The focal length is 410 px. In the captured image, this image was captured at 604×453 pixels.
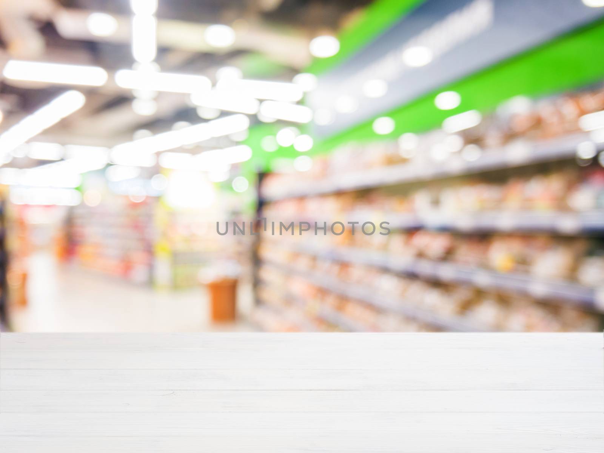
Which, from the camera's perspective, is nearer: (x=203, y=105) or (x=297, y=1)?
(x=297, y=1)

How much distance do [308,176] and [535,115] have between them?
9.10 feet

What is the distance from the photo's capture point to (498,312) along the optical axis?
2.52 metres

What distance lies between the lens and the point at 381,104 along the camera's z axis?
14.1ft

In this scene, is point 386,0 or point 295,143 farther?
point 295,143

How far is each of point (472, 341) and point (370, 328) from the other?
2.83 meters

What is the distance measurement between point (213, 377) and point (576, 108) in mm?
2352

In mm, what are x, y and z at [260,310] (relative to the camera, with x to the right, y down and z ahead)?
(-596, 1201, 5918)

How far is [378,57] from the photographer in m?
4.30

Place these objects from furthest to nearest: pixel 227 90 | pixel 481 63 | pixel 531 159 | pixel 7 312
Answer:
pixel 227 90
pixel 7 312
pixel 481 63
pixel 531 159

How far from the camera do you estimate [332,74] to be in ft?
17.4

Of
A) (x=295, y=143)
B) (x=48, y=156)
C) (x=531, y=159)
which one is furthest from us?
(x=48, y=156)

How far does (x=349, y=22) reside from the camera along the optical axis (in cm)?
554

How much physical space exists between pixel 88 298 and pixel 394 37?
24.2ft

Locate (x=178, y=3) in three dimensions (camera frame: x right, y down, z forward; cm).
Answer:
(-142, -255, 474)

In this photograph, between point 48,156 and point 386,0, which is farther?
point 48,156

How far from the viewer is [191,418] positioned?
55 cm

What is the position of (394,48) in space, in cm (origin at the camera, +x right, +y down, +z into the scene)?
(89, -172, 399)

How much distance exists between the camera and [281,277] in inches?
215

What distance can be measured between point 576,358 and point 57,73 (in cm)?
631

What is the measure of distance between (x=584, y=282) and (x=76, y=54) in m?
7.15

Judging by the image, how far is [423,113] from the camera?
4.05 m

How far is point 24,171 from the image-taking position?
22.2 m
